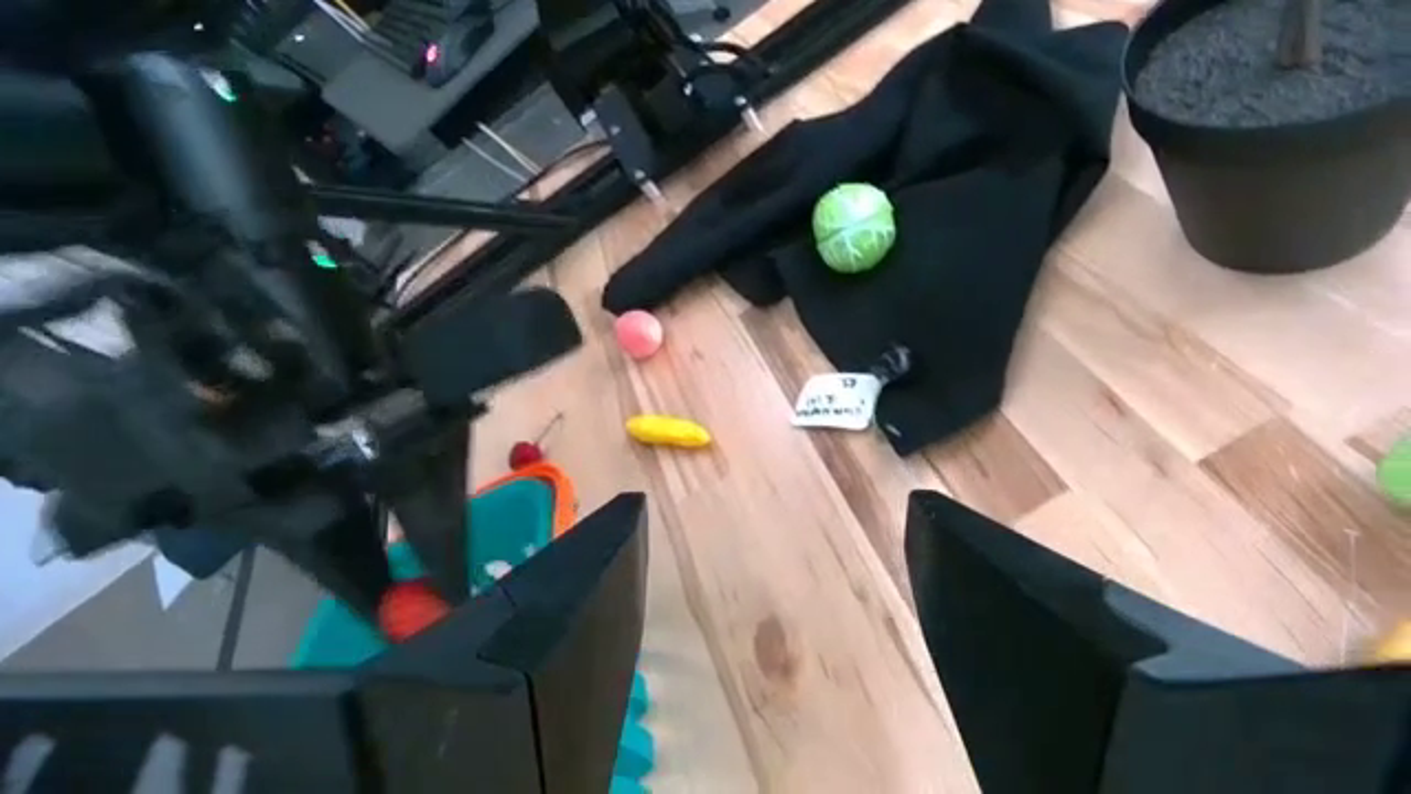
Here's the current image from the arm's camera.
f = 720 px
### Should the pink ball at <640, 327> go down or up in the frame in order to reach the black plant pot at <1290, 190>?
up

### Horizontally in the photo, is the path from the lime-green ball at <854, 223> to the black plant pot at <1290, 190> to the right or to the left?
right

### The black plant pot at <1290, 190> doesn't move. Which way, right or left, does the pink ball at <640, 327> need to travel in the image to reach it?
right

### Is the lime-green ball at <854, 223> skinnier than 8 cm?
yes

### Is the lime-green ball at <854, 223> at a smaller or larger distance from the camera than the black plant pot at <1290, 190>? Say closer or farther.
farther

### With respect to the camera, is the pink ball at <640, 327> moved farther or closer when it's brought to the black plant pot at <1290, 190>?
closer

